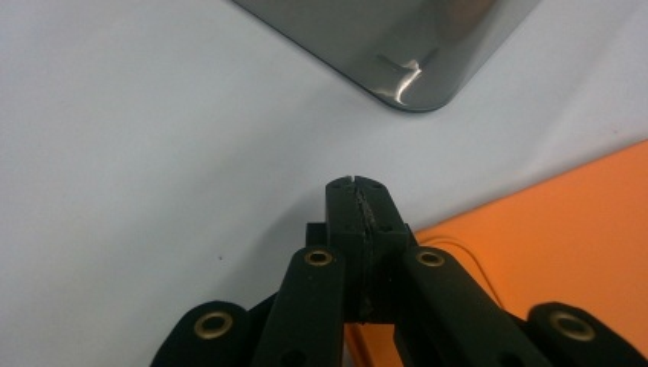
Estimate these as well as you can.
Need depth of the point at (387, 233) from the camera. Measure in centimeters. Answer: roughly 7 cm
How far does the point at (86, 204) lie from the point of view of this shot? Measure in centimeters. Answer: roughly 13 cm
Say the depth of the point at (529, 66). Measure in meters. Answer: roughly 0.15 m
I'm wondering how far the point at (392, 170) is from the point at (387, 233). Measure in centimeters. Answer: roughly 6 cm
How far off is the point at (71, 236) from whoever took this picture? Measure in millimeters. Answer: roughly 122 mm
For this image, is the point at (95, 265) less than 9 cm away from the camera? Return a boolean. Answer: false
